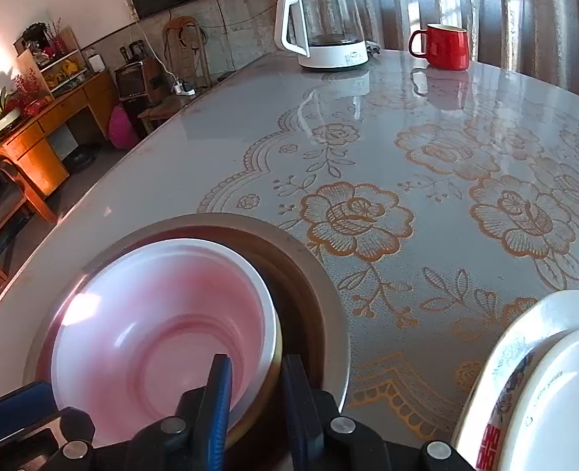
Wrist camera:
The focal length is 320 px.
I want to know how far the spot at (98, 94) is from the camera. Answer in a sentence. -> Seen from the camera, the spot at (98, 94) lies at a depth of 2.204 meters.
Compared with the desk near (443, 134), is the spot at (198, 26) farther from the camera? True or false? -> True.
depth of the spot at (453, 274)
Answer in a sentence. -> The depth of the spot at (453, 274) is 0.194 meters.
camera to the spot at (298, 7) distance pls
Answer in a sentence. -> Relative to the camera, the spot at (298, 7) sits at a depth of 0.446 meters.
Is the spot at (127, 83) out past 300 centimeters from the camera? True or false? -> False.
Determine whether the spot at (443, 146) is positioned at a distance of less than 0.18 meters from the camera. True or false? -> False.
